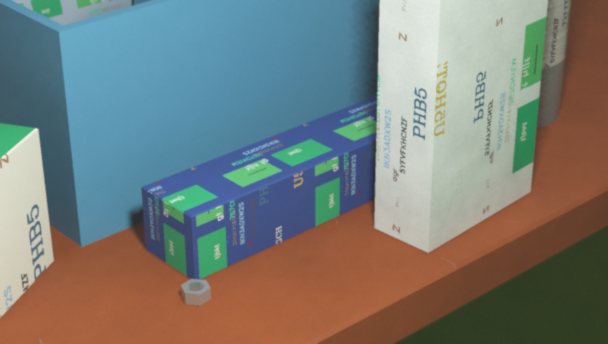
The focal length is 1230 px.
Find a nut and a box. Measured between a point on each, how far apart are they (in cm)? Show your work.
Nut: at (196, 292), depth ≈ 59.3 cm
Box: at (262, 192), depth ≈ 62.3 cm
Gap in the image plane ≈ 5.7 cm
Depth gap = 62.3 − 59.3 = 3.0 cm
Distance = √(gap in the image plane² + depth gap²) = √(5.7² + 3.0²) = 6.4 cm
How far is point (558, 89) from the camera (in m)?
0.768
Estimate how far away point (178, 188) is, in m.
0.621
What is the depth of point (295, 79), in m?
0.709
